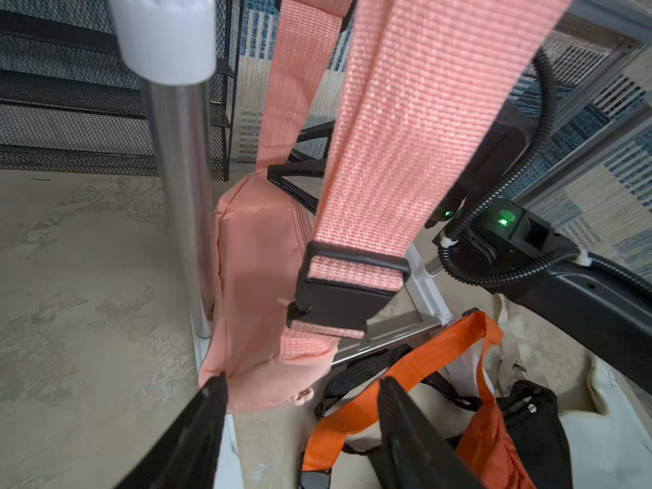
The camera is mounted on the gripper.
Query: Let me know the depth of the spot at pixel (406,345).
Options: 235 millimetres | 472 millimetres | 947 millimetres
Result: 472 millimetres
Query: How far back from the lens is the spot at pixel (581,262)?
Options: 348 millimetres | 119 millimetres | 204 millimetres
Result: 204 millimetres
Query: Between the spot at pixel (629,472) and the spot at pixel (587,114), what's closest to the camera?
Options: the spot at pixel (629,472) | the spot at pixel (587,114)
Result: the spot at pixel (629,472)
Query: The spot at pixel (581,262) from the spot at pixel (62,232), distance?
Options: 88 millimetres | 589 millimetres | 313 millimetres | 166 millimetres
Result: 589 millimetres
